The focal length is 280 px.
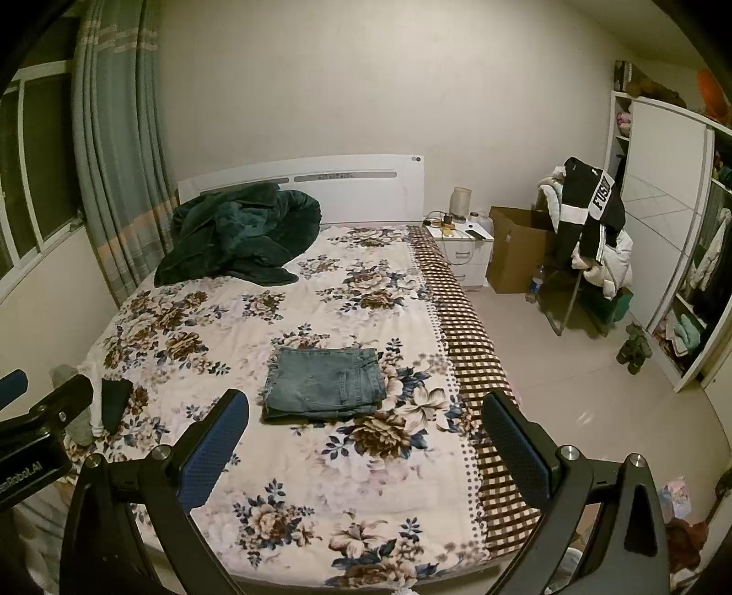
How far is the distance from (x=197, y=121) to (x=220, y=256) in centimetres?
123.3

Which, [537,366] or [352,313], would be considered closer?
[352,313]

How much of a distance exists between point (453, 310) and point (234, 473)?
39.25 inches

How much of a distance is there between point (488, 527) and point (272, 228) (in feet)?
5.59

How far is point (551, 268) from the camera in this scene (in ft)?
6.03

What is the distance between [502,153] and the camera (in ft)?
5.53

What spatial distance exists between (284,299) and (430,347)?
67.1 centimetres

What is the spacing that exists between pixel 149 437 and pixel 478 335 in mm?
1235

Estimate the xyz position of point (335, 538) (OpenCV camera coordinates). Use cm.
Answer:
(-6.4, 54.5, 50.9)

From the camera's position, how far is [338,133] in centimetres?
164.3

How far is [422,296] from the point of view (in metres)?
1.23

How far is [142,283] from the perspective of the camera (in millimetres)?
1381

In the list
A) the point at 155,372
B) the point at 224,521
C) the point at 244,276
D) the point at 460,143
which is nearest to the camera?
the point at 224,521

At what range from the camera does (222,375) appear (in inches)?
34.47

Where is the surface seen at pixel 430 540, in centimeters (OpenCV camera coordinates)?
(16.2, 54.8, 48.9)

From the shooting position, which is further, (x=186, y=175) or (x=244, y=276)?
(x=186, y=175)

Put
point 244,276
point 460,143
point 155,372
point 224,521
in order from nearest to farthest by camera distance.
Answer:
point 224,521
point 155,372
point 244,276
point 460,143

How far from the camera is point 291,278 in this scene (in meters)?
1.36

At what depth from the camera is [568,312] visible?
1.56 meters

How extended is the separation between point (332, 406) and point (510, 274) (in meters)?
1.84

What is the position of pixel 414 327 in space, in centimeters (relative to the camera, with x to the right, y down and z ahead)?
(19.8, 6.8, 105.6)

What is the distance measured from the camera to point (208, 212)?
148.8 cm

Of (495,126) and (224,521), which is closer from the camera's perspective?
(224,521)
